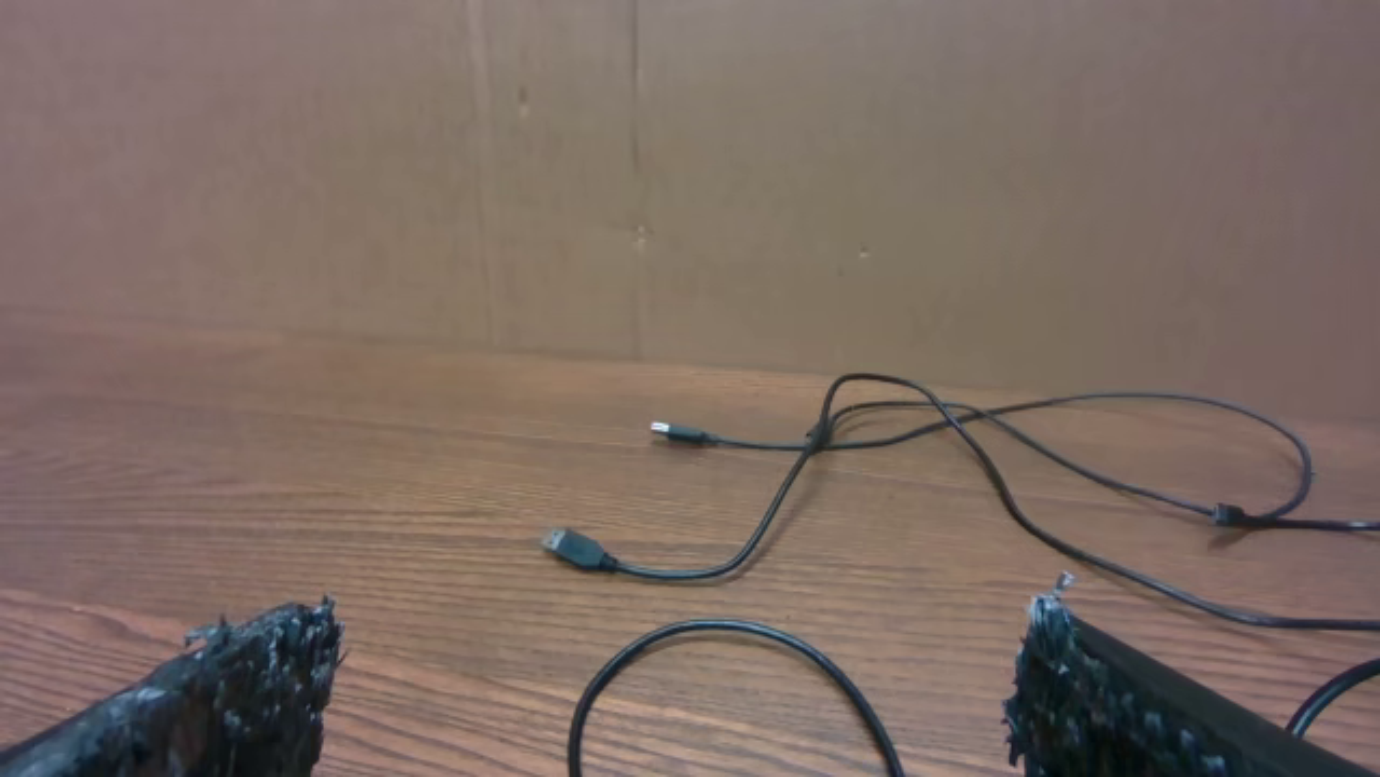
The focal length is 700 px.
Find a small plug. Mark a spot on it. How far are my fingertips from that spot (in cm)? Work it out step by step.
Where the fingertips would meet: at (682, 642), depth ≈ 9.5 cm
Small plug: at (568, 542), depth ≈ 39.6 cm
Forward = object depth − fingertip depth = 39.6 − 9.5 = 30.1 cm
Right of the fingertips ≈ -6.5 cm
Down from the fingertips ≈ 5.4 cm
Straight-line distance = √(forward² + right² + down²) = √(30.1² + (-6.5)² + 5.4²) = 31.3 cm
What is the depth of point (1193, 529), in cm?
42.1
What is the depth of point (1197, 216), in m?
0.523
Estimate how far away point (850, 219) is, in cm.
57.4
